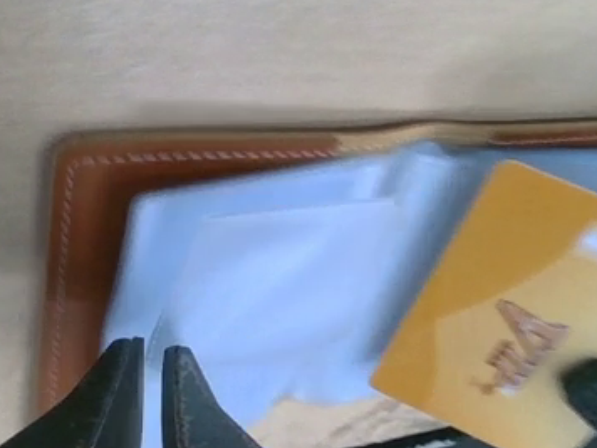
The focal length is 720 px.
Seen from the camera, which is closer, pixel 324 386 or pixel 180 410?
pixel 180 410

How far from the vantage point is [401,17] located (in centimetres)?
14.3

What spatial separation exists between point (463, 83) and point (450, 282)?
1.88 inches

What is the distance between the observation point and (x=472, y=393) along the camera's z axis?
0.635 feet

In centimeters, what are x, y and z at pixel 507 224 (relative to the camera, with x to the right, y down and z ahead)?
(4.5, 0.0, 16.8)

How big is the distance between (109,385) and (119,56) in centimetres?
5.5

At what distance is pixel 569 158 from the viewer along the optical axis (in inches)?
7.59

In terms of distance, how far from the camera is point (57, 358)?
165 millimetres

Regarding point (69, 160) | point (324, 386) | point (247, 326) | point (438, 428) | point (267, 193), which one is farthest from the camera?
point (438, 428)

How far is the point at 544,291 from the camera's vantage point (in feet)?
0.567

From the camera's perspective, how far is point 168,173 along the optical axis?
0.464ft

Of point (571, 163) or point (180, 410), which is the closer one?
point (180, 410)

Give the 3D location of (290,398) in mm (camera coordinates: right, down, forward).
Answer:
(-3, 51, 213)

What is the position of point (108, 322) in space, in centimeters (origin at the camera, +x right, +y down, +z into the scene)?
(-4.4, 2.3, 16.1)

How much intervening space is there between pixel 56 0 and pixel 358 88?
0.215 feet

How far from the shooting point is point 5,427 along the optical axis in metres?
0.181

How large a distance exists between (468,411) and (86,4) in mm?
143

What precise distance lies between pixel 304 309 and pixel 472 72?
6.8cm

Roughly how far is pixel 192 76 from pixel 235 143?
0.018 meters

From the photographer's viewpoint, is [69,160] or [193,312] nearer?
[69,160]

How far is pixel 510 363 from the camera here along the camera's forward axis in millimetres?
186

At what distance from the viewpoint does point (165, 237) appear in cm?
14.8

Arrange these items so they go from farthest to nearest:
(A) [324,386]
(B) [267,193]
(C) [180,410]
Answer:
(A) [324,386]
(B) [267,193]
(C) [180,410]
